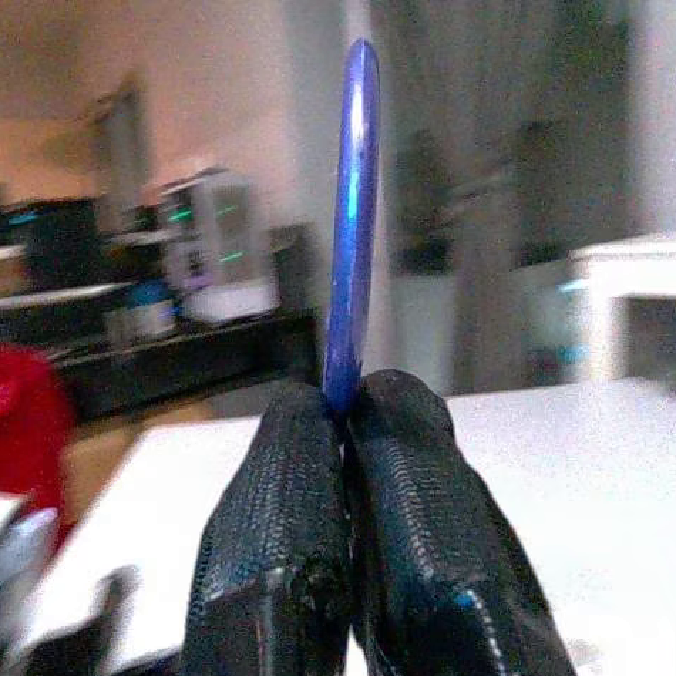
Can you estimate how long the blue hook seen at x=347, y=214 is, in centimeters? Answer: about 5.6 cm
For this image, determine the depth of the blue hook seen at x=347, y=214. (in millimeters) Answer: about 78 mm
